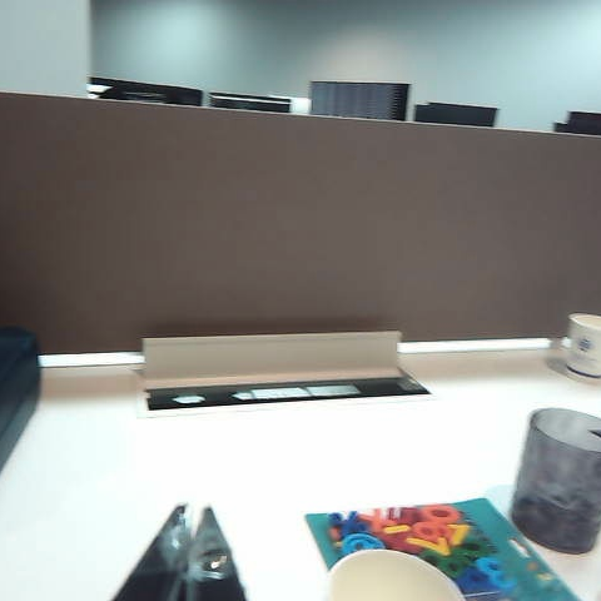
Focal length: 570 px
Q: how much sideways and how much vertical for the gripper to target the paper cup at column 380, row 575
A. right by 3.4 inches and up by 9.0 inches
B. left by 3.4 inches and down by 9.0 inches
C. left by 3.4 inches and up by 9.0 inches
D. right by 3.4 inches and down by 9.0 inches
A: D
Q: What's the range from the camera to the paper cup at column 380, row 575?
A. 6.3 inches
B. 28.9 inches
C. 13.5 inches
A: C
